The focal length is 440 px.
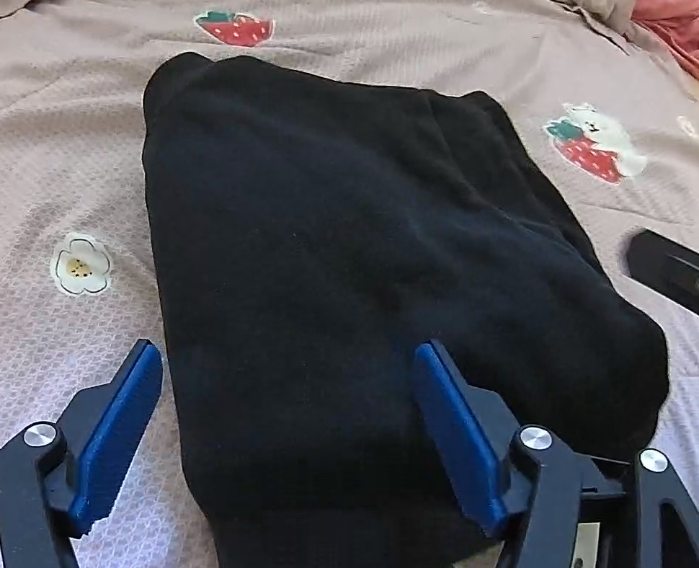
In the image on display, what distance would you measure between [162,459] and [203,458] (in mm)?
47

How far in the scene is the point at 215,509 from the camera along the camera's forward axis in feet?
0.398

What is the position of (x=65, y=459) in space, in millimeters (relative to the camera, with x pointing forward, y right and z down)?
(63, -49, 33)

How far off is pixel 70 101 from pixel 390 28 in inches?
10.30

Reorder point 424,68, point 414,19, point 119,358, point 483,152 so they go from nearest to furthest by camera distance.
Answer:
1. point 119,358
2. point 483,152
3. point 424,68
4. point 414,19

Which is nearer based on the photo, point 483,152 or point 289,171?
point 289,171

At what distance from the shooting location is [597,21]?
0.471m

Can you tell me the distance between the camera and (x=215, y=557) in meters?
0.139

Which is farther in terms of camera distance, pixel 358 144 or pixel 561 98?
pixel 561 98

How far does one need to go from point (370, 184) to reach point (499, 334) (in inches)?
2.90

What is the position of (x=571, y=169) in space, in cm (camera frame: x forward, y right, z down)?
(28.6, 16.3, -7.7)

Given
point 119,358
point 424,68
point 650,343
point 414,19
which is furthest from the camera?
point 414,19

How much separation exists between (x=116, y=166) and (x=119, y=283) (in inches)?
2.98

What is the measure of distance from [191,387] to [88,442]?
65 millimetres

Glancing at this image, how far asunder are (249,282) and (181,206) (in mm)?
44

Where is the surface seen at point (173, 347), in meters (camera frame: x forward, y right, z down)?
(0.140, -0.059, 0.022)

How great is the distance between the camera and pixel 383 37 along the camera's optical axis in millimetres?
321

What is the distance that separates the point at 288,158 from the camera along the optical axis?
167mm

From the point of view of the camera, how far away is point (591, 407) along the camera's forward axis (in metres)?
0.140

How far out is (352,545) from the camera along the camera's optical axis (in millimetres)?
119

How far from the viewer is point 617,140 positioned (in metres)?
0.311

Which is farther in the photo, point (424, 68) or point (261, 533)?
point (424, 68)

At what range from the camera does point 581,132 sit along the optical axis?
0.310 m
